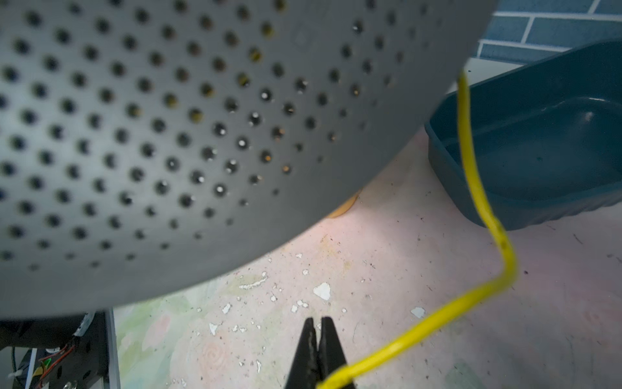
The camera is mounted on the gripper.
(1) Tell me the distance from the viewpoint to the surface at (567, 82). Tell me briefly.
Solution: It's about 270 millimeters away.
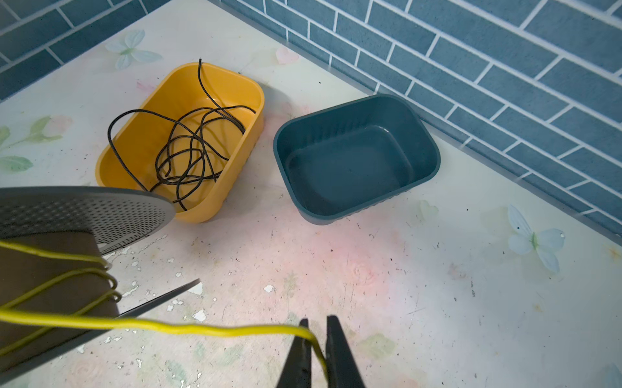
(2) Tell me the distance from the viewpoint to the surface at (246, 78). Tell me briefly.
Solution: It's about 364 millimeters away.
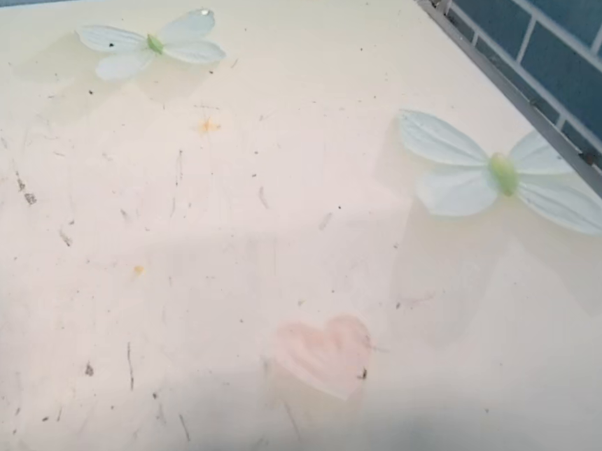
(3) Tell me the distance from the viewpoint to the surface at (21, 171). Tell me briefly.
Solution: It's about 236 millimeters away.
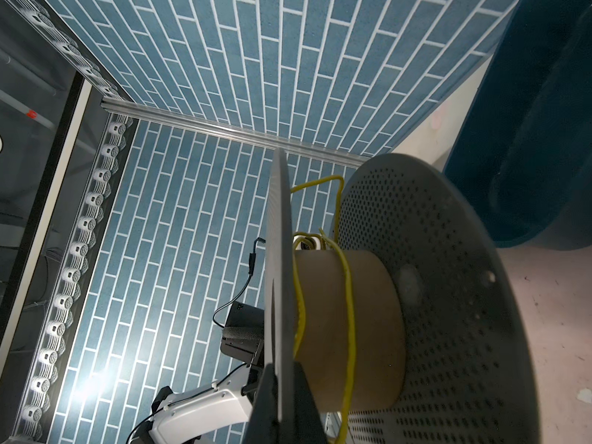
(4) Tell me the distance from the viewpoint to the surface at (284, 81). Tell me briefly.
Solution: It's about 601 millimeters away.
